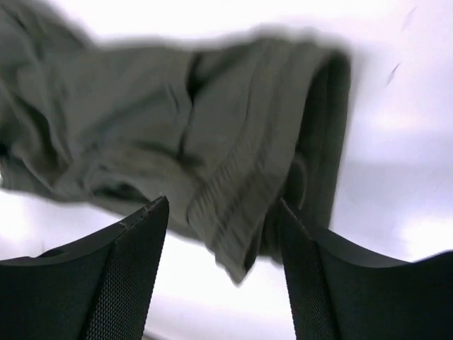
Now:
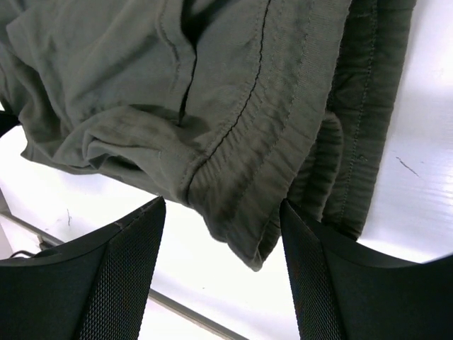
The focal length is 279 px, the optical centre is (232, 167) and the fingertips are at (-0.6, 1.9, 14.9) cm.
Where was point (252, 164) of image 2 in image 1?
[241, 190]
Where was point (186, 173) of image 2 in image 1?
[187, 197]
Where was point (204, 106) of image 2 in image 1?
[200, 145]
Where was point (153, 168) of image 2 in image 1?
[156, 192]
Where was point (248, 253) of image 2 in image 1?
[237, 259]
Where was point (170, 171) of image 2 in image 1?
[173, 195]
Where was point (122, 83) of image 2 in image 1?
[126, 125]
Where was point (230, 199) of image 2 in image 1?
[224, 217]
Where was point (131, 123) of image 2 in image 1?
[138, 156]
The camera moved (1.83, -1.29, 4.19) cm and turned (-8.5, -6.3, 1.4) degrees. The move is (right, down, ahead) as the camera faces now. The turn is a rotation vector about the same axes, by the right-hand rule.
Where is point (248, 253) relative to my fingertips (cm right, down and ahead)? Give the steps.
Same point in image 1: (237, 259)
Lens distortion: small
Without the rotation = (237, 259) rotated by (8.5, 6.3, -1.4) degrees = (269, 215)
Shift in y = 215 − 253 = -38 px
Pixels from centre = 215 − 167 = 48 px
Depth = (focal length × move down − pixels from centre × move ahead) ÷ shift = (279 × (-1.29) − 48 × 4.19) ÷ (-38) = (-359.91 − 201.12) ÷ (-38) = -561.03 ÷ (-38) = 14.8 cm
Right of the camera = (x − centre x) × depth ÷ focal length = (248 − 232) × 14.8 ÷ 279 = 0.8 cm
Down from the camera = (y − centre y) × depth ÷ focal length = (253 − 167) × 14.8 ÷ 279 = 4.6 cm
Offset = (right, down, depth) − fingertips = (0.8, 4.6, 14.8) − (-0.6, 1.9, 14.9) = (1.4, 2.7, -0.1) cm
Between the fingers? maybe
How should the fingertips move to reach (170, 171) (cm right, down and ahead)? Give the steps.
Same point in image 1: (173, 195)
Lens distortion: small
Without the rotation = (173, 195) rotated by (8.5, 6.3, -1.4) degrees = (205, 154)
Shift in x = 205 − 170 = 35 px
Pixels from centre = 205 − 232 = -27 px
Depth = (focal length × move right − pixels from centre × move ahead) ÷ shift = (279 × 1.83 − (-27) × 4.19) ÷ 35 = (510.57 − (-113.13)) ÷ 35 = 623.7 ÷ 35 = 17.8 cm
Right of the camera = (x − centre x) × depth ÷ focal length = (170 − 232) × 17.8 ÷ 279 = -4.0 cm
Down from the camera = (y − centre y) × depth ÷ focal length = (171 − 167) × 17.8 ÷ 279 = 0.3 cm
Offset = (right, down, depth) − fingertips = (-4.0, 0.3, 17.8) − (-0.6, 1.9, 14.9) = (-3.4, -1.6, 2.9) cm
Between the fingers? no
